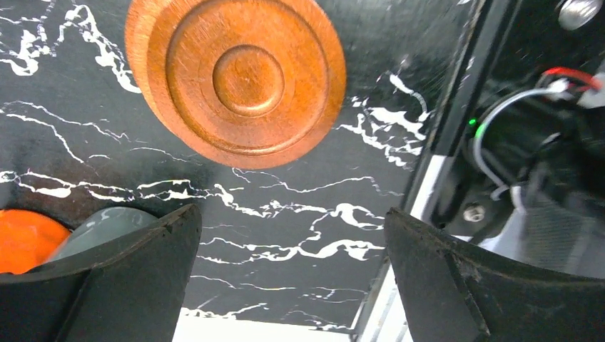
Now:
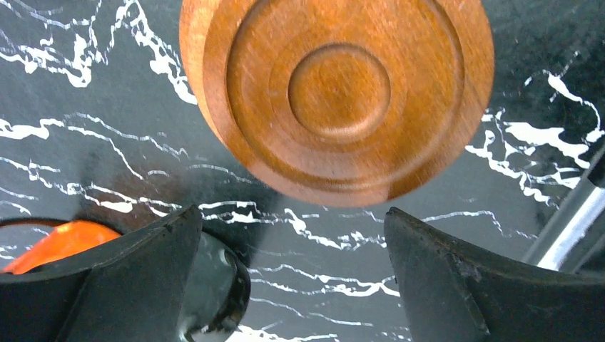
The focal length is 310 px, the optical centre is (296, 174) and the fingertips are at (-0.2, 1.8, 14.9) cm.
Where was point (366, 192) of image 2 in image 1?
[273, 155]
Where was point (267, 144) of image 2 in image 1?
[198, 120]
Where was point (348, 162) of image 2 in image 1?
[259, 133]
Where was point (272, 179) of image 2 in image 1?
[202, 148]
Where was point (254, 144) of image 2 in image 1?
[187, 120]
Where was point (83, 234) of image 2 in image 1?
[16, 224]
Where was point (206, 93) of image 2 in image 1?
[149, 79]
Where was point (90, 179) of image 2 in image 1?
[27, 166]
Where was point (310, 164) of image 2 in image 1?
[231, 135]
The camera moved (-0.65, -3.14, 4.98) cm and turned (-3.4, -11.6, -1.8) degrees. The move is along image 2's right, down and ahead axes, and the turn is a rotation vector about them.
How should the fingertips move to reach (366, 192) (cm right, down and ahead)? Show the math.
Match in image 1: (273, 155)
Lens distortion: small
Corrected for the turn = (273, 155) rotated by (3.4, 11.6, 1.8) degrees = (337, 136)
Disparity in y = 136 − 192 = -56 px
Pixels from centre = 136 − 174 = -38 px
Depth = (focal length × move down − pixels from centre × move ahead) ÷ disparity = (310 × (-3.14) − (-38) × 4.98) ÷ (-56) = (-973.4 − (-189.24)) ÷ (-56) = -784.16 ÷ (-56) = 14.0 cm
Right of the camera = (x − centre x) × depth ÷ focal length = (366 − 296) × 14.0 ÷ 310 = 3.2 cm
Down from the camera = (y − centre y) × depth ÷ focal length = (192 − 174) × 14.0 ÷ 310 = 0.8 cm
Offset = (right, down, depth) − fingertips = (3.2, 0.8, 14.0) − (-0.2, 1.8, 14.9) = (3.4, -1.0, -0.9) cm
Is that point where the fingertips would close? maybe
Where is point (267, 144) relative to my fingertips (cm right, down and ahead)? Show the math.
Match in image 1: (198, 120)
Lens distortion: small
Corrected for the turn = (198, 120) rotated by (3.4, 11.6, 1.8) degrees = (265, 101)
Disparity in y = 101 − 144 = -43 px
Pixels from centre = 101 − 174 = -73 px
Depth = (focal length × move down − pixels from centre × move ahead) ÷ disparity = (310 × (-3.14) − (-73) × 4.98) ÷ (-43) = (-973.4 − (-363.54)) ÷ (-43) = -609.86 ÷ (-43) = 14.2 cm
Right of the camera = (x − centre x) × depth ÷ focal length = (267 − 296) × 14.2 ÷ 310 = -1.3 cm
Down from the camera = (y − centre y) × depth ÷ focal length = (144 − 174) × 14.2 ÷ 310 = -1.4 cm
Offset = (right, down, depth) − fingertips = (-1.3, -1.4, 14.2) − (-0.2, 1.8, 14.9) = (-1.1, -3.2, -0.7) cm
Is that point where the fingertips would close? no
